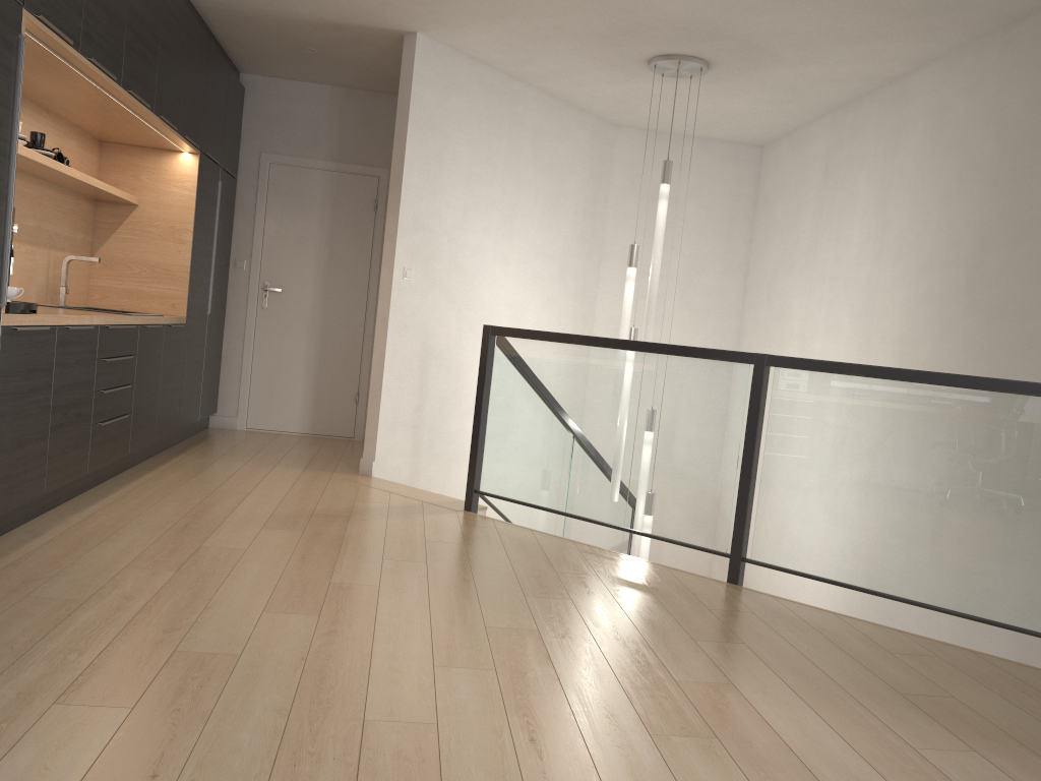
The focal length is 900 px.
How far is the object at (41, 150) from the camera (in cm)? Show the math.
Edges: (27, 147), (55, 153)
Actual size ≈ 13.7 cm
Size in the image = √((55 − 27)² + (153 − 147)²) = 29 px
Depth = focal length × actual size / size in the image = 900 × 13.7 / 29 = 425.2 cm
